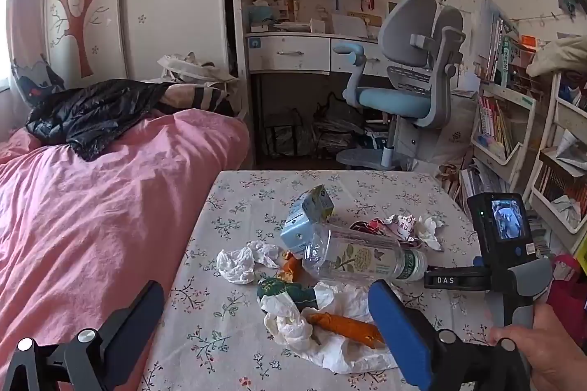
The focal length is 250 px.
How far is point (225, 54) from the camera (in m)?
1.051
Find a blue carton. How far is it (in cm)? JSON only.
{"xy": [313, 201], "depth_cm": 34.2}
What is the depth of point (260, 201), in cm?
45.2
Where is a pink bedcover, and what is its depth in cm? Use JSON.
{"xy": [47, 240], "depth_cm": 26.5}
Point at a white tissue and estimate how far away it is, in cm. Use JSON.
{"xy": [235, 266], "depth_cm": 31.7}
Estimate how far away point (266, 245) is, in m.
0.354
